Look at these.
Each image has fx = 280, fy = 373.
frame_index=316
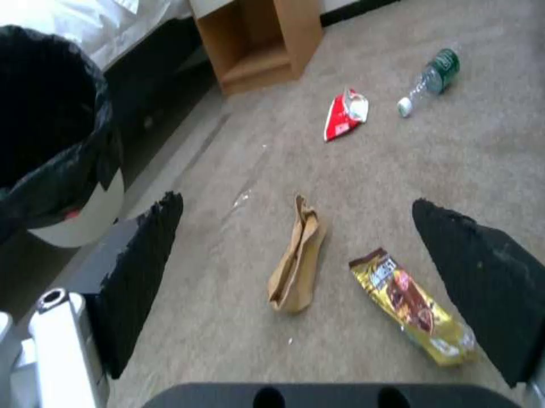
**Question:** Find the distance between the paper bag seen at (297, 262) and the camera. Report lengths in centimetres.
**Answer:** In this image, the depth of the paper bag seen at (297, 262) is roughly 46.9 cm.

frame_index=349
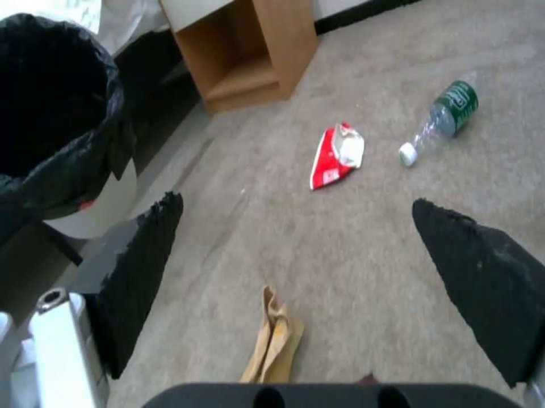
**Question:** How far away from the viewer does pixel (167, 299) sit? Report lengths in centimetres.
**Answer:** The depth at pixel (167, 299) is 62.4 cm.

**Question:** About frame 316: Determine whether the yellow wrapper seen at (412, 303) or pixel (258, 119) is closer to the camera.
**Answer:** Between the yellow wrapper seen at (412, 303) and pixel (258, 119), the one that comes first in depth is the yellow wrapper seen at (412, 303).

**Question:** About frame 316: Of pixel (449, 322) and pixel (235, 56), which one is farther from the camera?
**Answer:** Looking at pixel (235, 56) and pixel (449, 322), the one further back is pixel (235, 56).

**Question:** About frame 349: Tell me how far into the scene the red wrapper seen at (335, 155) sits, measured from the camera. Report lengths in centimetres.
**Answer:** From where the picture was taken, the red wrapper seen at (335, 155) is about 62.1 cm away.

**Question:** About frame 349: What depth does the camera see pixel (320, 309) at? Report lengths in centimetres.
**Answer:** From the lens, pixel (320, 309) is about 44.9 cm away.

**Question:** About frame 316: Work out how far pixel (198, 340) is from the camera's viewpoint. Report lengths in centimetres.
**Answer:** The depth of pixel (198, 340) is 53.2 cm.

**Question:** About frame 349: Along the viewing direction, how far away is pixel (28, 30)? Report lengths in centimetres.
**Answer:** The distance from the camera to pixel (28, 30) is 46.2 cm.

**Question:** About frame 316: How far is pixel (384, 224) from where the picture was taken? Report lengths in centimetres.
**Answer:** In camera coordinates, pixel (384, 224) has a depth of 51.4 cm.

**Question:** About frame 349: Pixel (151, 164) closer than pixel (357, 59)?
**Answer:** no

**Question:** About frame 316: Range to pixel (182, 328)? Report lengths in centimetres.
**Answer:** The z-distance from the camera to pixel (182, 328) is 57.0 cm.

